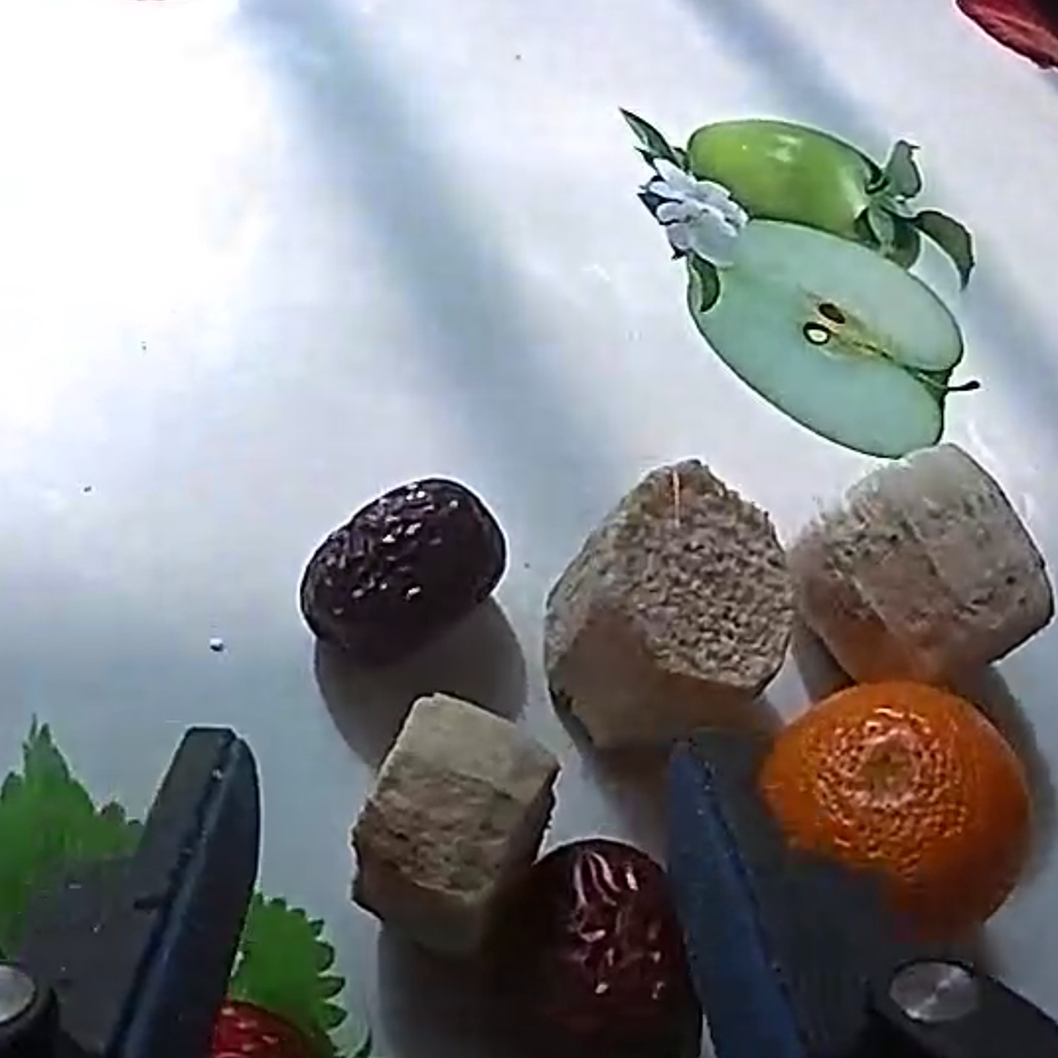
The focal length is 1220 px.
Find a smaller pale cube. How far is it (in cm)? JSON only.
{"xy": [456, 826], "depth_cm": 12.0}
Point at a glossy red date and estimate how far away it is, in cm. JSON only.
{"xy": [612, 958], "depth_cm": 12.3}
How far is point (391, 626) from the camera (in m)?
0.150
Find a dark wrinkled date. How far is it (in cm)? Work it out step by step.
Pixel: (403, 535)
Endpoints: (312, 634), (489, 509)
Size in pixels = sqrt((489 - 312)^2 + (634 - 509)^2) = 217 px
Physical size: about 2.8 cm
Depth = focal length * physical size / size in pixels = 1220 * 2.8 / 217 = 15.7 cm
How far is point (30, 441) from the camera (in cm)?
16.7
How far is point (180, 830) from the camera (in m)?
0.095
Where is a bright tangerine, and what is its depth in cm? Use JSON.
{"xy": [901, 798], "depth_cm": 13.0}
